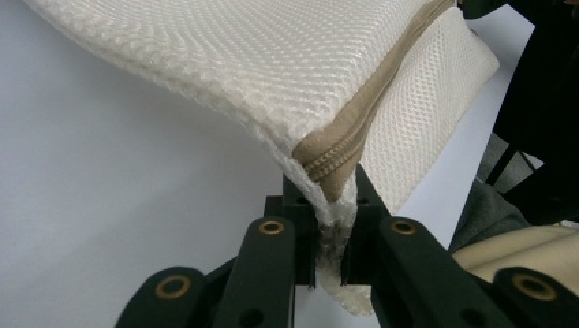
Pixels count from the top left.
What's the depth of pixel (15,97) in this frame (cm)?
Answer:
10.6
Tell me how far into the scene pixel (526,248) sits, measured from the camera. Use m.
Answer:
0.224
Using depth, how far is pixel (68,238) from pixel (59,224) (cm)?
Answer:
0.5
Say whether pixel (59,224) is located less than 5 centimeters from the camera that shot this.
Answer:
no
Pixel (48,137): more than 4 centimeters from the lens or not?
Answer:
yes
